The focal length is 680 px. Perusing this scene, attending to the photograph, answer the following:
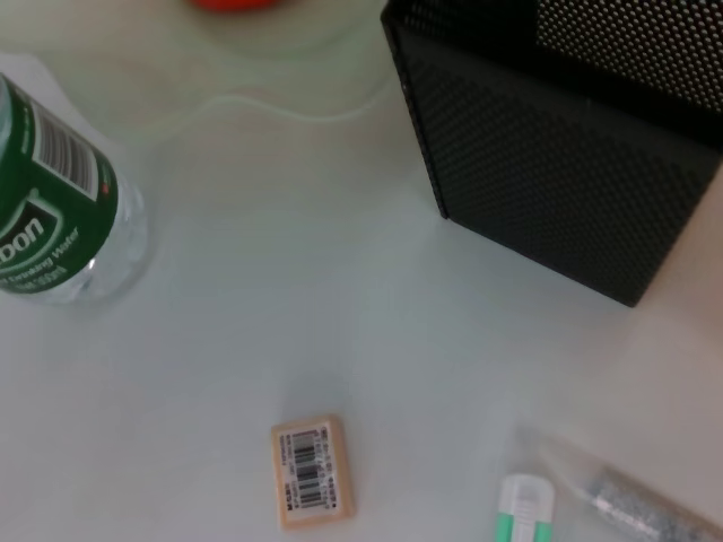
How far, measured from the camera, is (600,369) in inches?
8.49

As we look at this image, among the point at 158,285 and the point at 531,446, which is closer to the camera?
the point at 531,446

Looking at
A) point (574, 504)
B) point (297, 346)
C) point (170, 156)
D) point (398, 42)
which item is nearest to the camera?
point (398, 42)

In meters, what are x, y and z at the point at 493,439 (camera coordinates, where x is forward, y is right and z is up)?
(0.216, 0.039, -0.053)

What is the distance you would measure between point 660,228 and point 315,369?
12.3 centimetres

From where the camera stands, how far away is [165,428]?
23.9cm

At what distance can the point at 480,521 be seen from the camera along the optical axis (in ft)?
0.687

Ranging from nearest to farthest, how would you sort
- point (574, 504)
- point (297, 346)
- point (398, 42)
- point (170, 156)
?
point (398, 42), point (574, 504), point (297, 346), point (170, 156)

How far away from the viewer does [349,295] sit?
0.789 ft

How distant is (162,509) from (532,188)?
0.160m

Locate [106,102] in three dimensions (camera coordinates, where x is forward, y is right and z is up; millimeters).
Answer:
(288, -109, 71)

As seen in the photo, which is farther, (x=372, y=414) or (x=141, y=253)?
(x=141, y=253)

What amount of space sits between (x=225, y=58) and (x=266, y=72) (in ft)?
0.065

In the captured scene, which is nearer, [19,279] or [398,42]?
[398,42]

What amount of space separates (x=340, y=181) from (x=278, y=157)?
28 mm

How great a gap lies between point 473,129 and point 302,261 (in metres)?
0.104

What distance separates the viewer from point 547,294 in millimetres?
226

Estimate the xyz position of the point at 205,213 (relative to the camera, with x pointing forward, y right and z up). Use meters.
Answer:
(0.263, -0.063, 0.023)

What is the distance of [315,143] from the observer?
0.262 m

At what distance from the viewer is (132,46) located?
293mm

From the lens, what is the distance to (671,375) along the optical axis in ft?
0.692

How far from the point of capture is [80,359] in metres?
0.254

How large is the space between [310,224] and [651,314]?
12.0 cm
